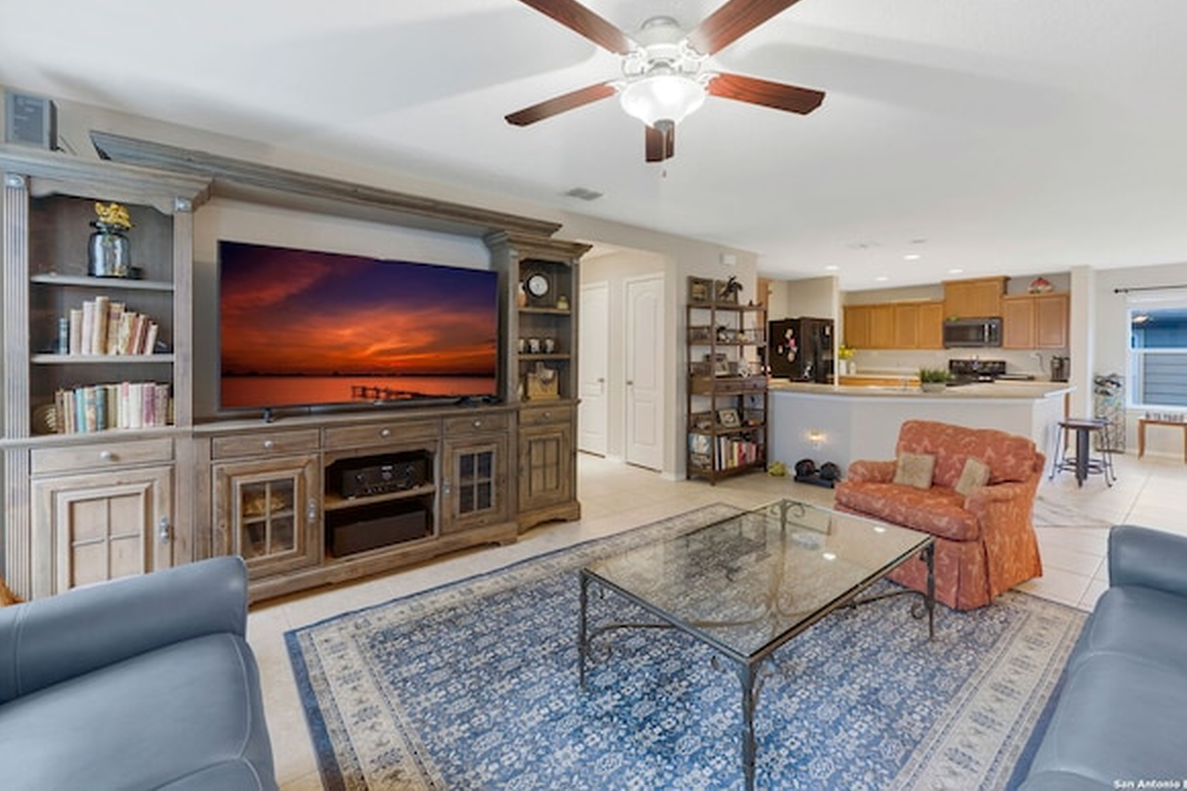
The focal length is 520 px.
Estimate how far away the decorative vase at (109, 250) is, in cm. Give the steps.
Edge pixels: (109, 223), (109, 278)
Physical span ≈ 25.5 cm
Span in pixels = 278 - 223 = 55 px
Distance = focal length · physical span / span in pixels = 520 · 25.5 / 55 = 241.1 cm
